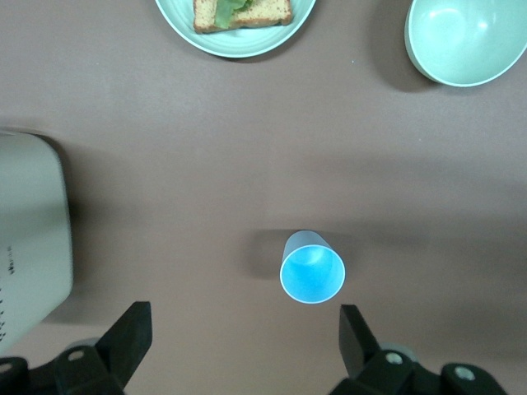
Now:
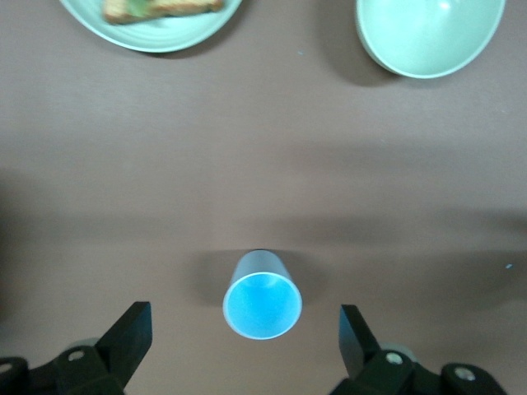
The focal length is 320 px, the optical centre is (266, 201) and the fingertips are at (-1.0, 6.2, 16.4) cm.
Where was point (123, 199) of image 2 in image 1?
[193, 181]
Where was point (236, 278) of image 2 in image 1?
[287, 252]
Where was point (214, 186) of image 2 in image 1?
[271, 173]
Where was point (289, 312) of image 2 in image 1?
[334, 281]
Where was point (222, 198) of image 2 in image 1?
[277, 184]
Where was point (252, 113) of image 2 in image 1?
[308, 112]
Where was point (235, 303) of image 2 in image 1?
[286, 272]
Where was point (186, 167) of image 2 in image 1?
[248, 156]
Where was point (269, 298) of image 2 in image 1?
[315, 269]
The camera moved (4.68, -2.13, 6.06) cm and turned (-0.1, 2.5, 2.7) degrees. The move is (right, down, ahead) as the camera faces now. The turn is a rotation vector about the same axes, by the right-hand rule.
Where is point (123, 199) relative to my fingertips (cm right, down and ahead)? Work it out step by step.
Match in image 1: (193, 181)
Lens distortion: small
Corrected for the turn = (193, 181) rotated by (0.1, -2.5, -2.7) degrees = (177, 184)
Shift in x = 177 - 123 = 54 px
Pixels from centre = 177 - 266 = -89 px
Depth = (focal length · move right - pixels from centre · move ahead) / shift = (320 · 4.68 - (-89) · 6.06) / 54 = (1497.6 - (-539.34)) / 54 = 2036.94 / 54 = 37.7 cm
Right of the camera = (x - centre x) · depth / focal length = (123 - 266) · 37.7 / 320 = -16.8 cm
Down from the camera = (y - centre y) · depth / focal length = (199 - 201) · 37.7 / 320 = -0.2 cm
Offset = (right, down, depth) - fingertips = (-16.8, -0.2, 37.7) - (-1.0, 6.2, 16.4) = (-15.8, -6.4, 21.3) cm
Between the fingers? no
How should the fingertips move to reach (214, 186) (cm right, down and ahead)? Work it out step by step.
Match in image 1: (271, 173)
Lens distortion: small
Corrected for the turn = (271, 173) rotated by (0.1, -2.5, -2.7) degrees = (256, 173)
Shift in x = 256 - 214 = 42 px
Pixels from centre = 256 - 266 = -10 px
Depth = (focal length · move right - pixels from centre · move ahead) / shift = (320 · 4.68 - (-10) · 6.06) / 42 = (1497.6 - (-60.6)) / 42 = 1558.2 / 42 = 37.1 cm
Right of the camera = (x - centre x) · depth / focal length = (214 - 266) · 37.1 / 320 = -6.0 cm
Down from the camera = (y - centre y) · depth / focal length = (186 - 201) · 37.1 / 320 = -1.7 cm
Offset = (right, down, depth) - fingertips = (-6.0, -1.7, 37.1) - (-1.0, 6.2, 16.4) = (-5.0, -7.9, 20.7) cm
Between the fingers? no
